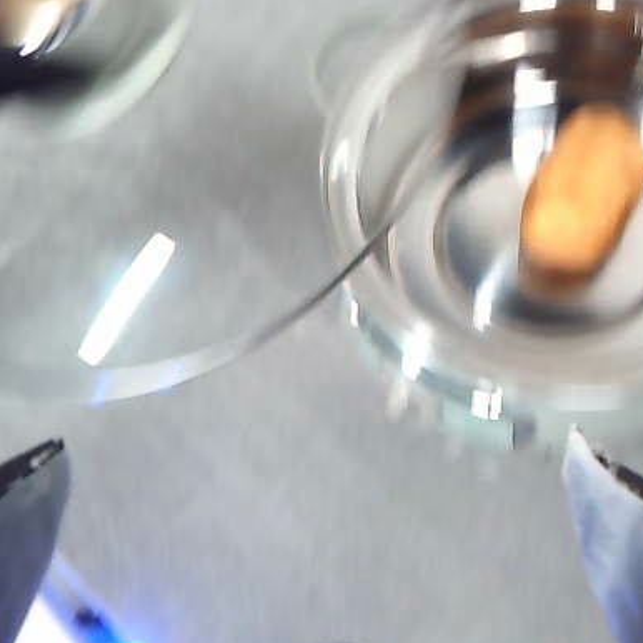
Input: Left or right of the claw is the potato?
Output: Right.
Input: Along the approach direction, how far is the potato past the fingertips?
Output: 26.4 cm.
